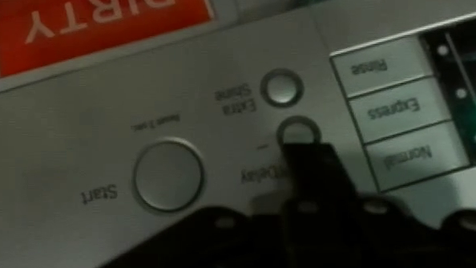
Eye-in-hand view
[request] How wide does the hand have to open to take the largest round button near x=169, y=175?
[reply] 2.2 cm.
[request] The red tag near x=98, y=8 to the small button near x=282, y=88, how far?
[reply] 7.2 cm.
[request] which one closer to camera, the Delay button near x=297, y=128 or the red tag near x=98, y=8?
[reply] The Delay button.
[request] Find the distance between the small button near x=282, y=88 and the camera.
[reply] 18.4 cm.
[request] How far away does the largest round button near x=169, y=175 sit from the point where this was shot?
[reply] 17.8 cm.
